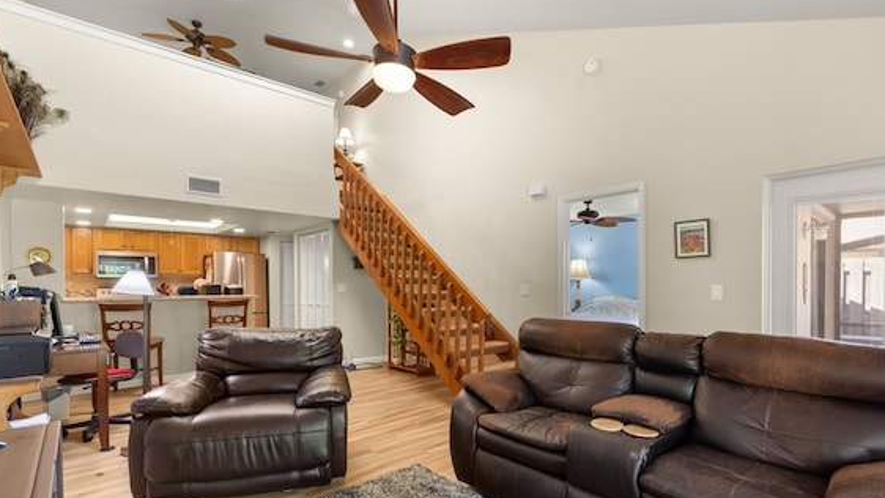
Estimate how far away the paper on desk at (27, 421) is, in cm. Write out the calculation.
Edge pixels: (10, 427), (50, 417)
Real size ≈ 25.7 cm
Size in pixels = sqrt((50 - 10)^2 + (427 - 417)^2) = 41 px
Focal length ≈ 430 px
Distance from the camera = focal length * real size / size in pixels = 430 * 25.7 / 41 = 269.5 cm
